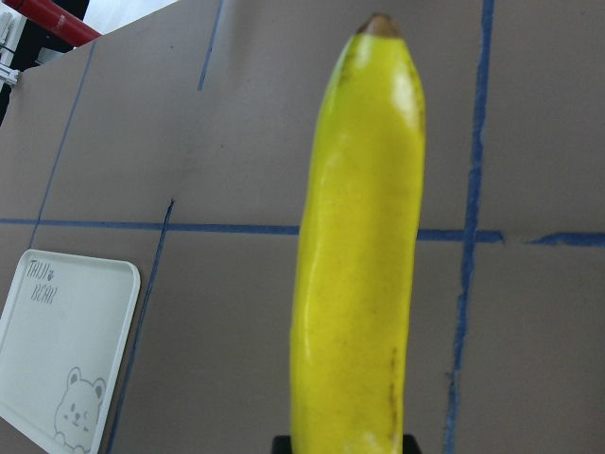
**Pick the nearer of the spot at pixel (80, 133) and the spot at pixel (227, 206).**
spot at pixel (227, 206)

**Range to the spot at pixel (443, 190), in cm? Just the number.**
37.4

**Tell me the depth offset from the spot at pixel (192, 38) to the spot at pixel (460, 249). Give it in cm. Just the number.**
-33.7

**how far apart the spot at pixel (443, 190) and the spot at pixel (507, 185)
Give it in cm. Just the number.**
5.0

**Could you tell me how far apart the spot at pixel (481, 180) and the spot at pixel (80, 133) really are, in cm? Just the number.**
75.5

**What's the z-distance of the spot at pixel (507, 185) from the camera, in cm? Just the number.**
34.4

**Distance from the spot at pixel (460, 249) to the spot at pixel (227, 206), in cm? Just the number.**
28.6

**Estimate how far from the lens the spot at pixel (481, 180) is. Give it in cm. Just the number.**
35.8

